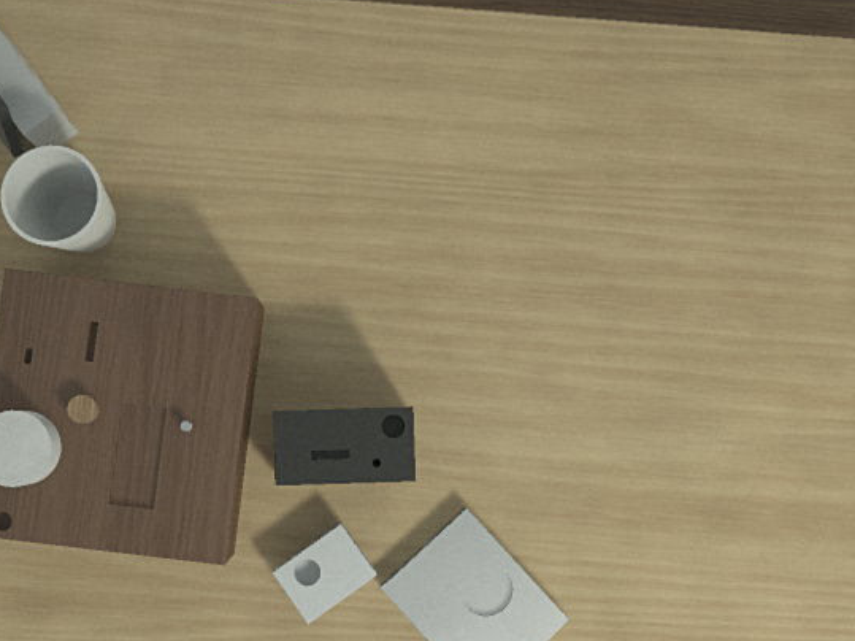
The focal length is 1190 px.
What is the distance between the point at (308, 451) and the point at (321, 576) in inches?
4
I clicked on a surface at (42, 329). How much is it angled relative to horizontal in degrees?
0
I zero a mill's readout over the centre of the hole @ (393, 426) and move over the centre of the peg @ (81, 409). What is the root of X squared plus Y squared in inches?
9
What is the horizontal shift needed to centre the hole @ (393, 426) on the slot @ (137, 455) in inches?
7
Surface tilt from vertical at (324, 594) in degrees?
90
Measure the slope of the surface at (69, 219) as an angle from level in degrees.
0
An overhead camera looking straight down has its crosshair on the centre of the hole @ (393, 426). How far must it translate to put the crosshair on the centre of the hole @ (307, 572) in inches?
5
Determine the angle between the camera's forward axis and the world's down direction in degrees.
6
